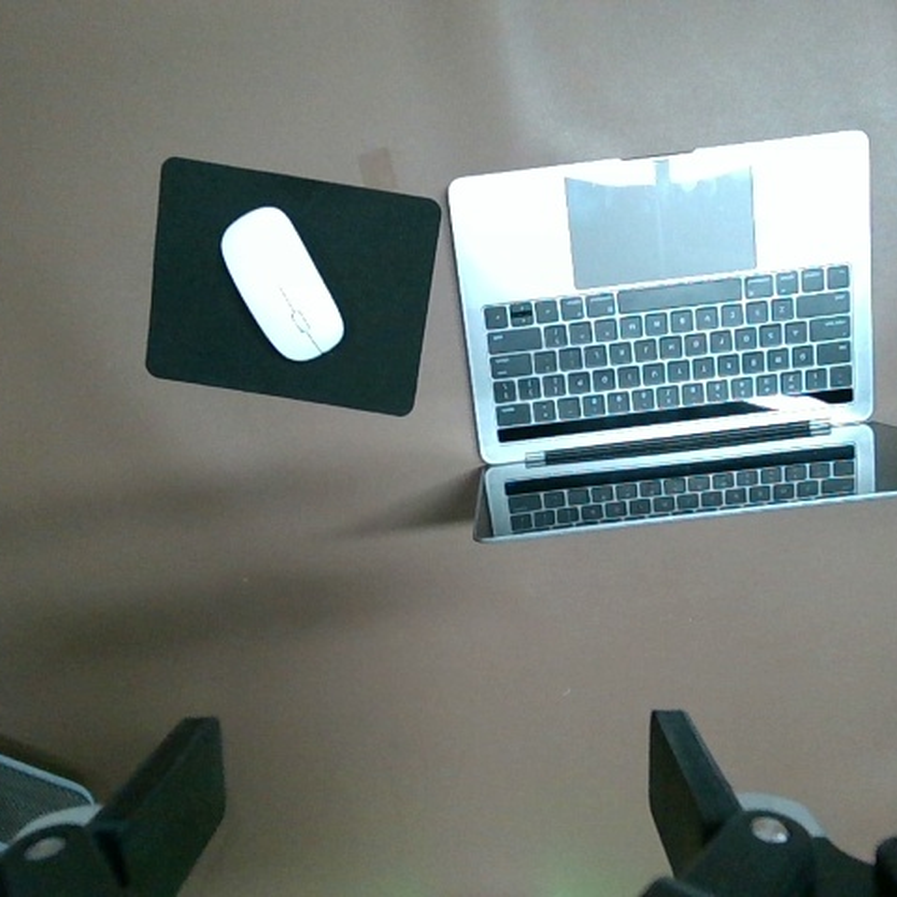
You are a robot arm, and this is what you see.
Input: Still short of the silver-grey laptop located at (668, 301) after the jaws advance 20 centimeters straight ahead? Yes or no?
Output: Yes
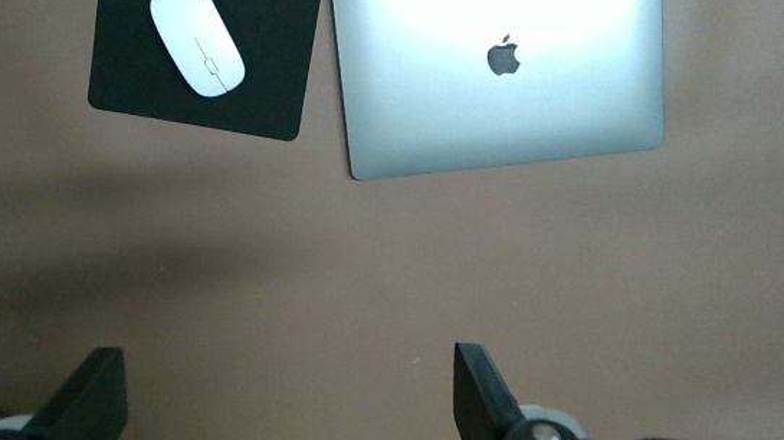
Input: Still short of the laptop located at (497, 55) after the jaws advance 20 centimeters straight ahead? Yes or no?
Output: Yes
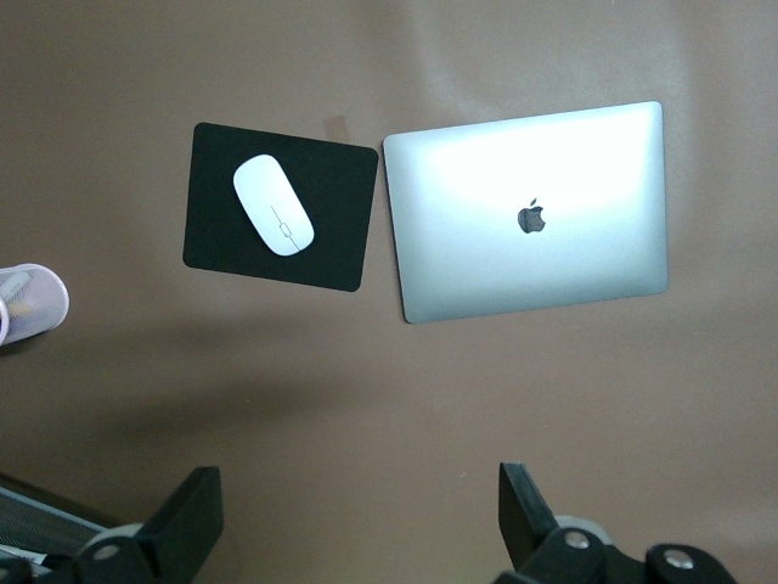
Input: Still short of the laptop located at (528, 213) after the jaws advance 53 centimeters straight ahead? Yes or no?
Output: No
